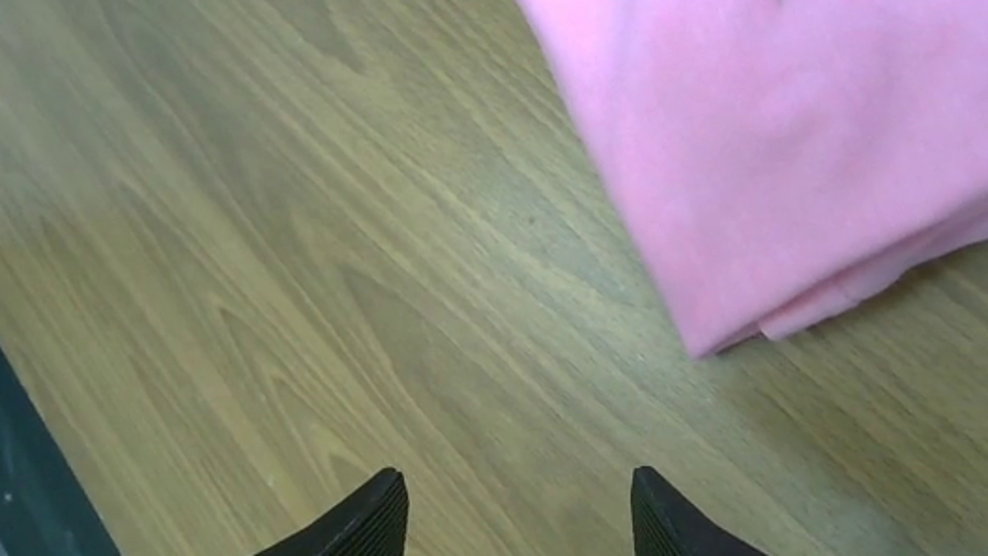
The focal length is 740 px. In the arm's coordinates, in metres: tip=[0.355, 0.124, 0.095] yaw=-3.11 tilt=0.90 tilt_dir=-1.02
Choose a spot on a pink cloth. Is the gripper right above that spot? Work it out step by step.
Pink cloth: pixel (811, 113)
Spot straight below the gripper: (670, 425)
Offset right in the image ≈ 0.046 m
Offset up in the image ≈ 0.074 m
Image right, in the arm's axes = (cos(yaw), sin(yaw)) = (cos(-3.11), sin(-3.11)) = (-1.000, -0.032)
Image up, in the arm's axes = (-sin(yaw), cos(yaw)) = (0.032, -1.000)
Move = offset right × image right + offset up × image up = 0.046 × (-1.000, -0.032) + 0.074 × (0.032, -1.000) = (-0.044, -0.075) m
Goal = tip + move = (0.355, 0.124) + (-0.044, -0.075) = (0.311, 0.049) m
Distance to move = √((-0.044)² + (-0.075)²) = 0.087 m
Lined up (within 0.02 m)? 0.087 ≥ 0.02, so no
